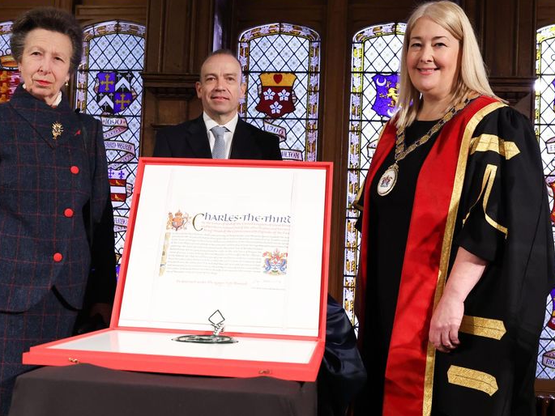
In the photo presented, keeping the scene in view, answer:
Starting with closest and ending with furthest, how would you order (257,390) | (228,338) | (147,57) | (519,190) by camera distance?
(257,390) < (228,338) < (519,190) < (147,57)

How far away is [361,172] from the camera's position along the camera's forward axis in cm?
443

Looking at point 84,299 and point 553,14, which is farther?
point 553,14

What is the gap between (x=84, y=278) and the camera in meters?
1.86

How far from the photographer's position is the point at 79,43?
199 centimetres

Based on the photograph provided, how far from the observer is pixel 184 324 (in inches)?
60.4

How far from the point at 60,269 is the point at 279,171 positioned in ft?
2.07

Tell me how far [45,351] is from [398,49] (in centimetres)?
365

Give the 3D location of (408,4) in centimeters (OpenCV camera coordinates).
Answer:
(83, -129, 453)

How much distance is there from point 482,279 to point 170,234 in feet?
2.65

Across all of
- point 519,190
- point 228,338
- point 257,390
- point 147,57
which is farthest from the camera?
point 147,57

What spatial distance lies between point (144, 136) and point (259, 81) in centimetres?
87

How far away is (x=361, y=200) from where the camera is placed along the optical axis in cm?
218

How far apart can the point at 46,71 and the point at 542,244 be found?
1387mm

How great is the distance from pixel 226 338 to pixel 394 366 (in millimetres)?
652

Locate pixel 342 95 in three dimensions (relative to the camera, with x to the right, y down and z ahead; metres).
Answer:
(0.40, -0.70, 4.41)

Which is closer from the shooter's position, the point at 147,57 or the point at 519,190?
the point at 519,190

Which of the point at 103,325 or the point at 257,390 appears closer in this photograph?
the point at 257,390

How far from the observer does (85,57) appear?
4578 millimetres

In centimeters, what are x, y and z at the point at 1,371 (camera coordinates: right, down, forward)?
(-71, 42, 175)

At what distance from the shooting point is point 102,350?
1294 mm

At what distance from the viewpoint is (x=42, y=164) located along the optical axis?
72.5 inches

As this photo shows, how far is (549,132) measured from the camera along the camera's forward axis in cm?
436
